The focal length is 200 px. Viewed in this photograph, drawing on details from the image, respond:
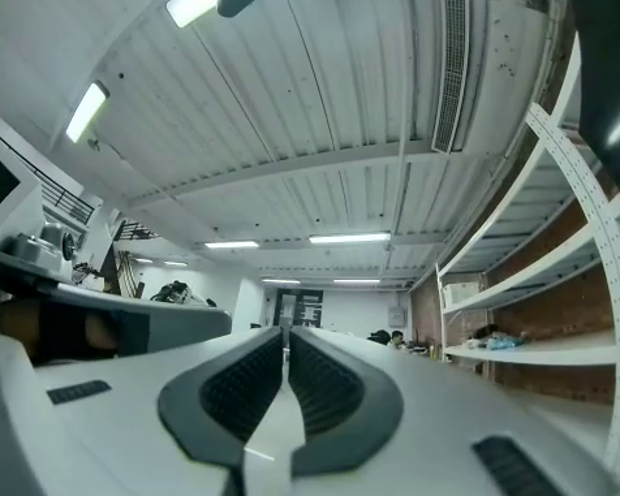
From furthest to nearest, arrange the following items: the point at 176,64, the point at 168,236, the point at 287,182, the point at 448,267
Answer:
the point at 168,236
the point at 287,182
the point at 448,267
the point at 176,64

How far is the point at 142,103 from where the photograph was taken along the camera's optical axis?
1.246 metres

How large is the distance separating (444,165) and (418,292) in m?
3.932

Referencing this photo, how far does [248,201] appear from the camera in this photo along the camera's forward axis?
2801 mm

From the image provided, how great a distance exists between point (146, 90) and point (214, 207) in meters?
2.054

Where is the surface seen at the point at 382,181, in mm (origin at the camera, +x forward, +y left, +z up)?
(2252, -887, 789)

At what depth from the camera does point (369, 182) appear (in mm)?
2298

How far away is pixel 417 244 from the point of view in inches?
128.67

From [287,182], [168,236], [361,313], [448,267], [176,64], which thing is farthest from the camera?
[361,313]

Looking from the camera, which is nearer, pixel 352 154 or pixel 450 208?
pixel 352 154

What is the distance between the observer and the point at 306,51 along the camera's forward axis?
3.339ft

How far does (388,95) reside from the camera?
130.2cm

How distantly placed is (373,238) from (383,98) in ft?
5.941

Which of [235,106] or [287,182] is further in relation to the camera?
[287,182]

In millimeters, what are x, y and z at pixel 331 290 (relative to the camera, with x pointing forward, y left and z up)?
(5474, -610, -1204)

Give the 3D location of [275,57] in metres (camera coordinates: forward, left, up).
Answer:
(1.060, 0.216, 1.406)

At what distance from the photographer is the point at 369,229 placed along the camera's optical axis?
11.051 ft

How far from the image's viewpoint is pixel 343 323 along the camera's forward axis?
202.73 inches

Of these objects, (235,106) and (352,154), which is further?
(352,154)

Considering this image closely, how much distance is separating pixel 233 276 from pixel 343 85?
4.703 meters

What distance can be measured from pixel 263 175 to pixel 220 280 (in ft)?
12.332

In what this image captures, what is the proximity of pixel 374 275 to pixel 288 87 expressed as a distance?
467.4 centimetres

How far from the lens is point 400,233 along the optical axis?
3407 millimetres
